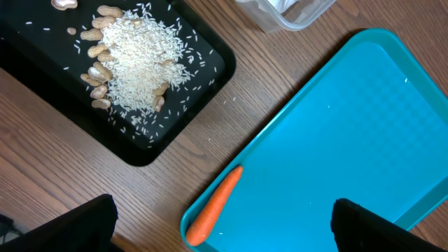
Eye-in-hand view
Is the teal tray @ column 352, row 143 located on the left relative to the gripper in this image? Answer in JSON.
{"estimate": false}
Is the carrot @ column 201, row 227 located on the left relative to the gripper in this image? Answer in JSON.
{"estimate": true}
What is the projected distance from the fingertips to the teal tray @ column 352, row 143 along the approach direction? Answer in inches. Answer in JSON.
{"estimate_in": 8.8}
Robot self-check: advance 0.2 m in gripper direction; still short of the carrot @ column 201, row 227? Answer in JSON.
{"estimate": false}
